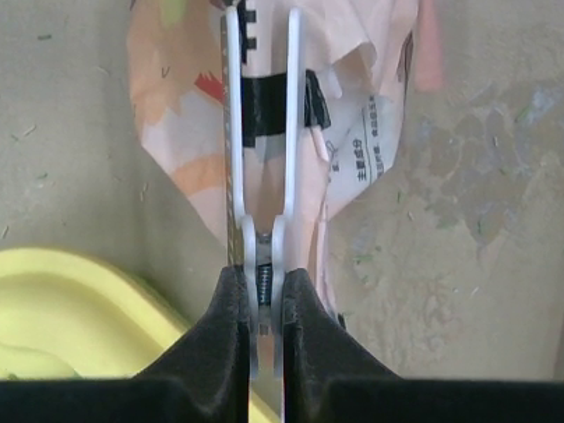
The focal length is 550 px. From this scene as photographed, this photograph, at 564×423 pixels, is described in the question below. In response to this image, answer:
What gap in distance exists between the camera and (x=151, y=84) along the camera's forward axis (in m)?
0.224

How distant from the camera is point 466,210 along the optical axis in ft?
1.117

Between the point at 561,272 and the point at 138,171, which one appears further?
the point at 561,272

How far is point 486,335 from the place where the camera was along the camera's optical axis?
359 mm

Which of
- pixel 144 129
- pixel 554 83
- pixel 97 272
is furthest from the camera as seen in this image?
pixel 554 83

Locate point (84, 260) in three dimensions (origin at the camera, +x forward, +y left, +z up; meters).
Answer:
(0.251, 0.091, -0.023)

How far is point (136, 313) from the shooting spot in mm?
254

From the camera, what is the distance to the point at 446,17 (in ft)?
1.036

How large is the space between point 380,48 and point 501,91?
175mm

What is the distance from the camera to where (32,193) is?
1.059ft

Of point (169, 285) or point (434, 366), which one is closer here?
point (169, 285)

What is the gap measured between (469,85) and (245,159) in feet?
0.731

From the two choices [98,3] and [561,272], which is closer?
[98,3]

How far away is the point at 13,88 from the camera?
1.017ft

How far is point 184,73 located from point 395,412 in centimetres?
19.9

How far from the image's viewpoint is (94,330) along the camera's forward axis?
0.240 meters

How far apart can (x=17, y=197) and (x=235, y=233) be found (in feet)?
0.748

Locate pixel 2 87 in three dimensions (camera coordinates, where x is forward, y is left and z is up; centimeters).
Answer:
(30.9, 16.0, 7.1)

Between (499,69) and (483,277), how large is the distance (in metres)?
0.128

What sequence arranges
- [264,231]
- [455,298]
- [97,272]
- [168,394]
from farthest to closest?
[455,298] → [97,272] → [264,231] → [168,394]

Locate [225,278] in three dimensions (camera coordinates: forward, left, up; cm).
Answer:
(13.1, 1.4, -1.6)

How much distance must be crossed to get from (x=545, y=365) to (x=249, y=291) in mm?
315

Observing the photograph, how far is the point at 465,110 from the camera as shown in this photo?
328 mm
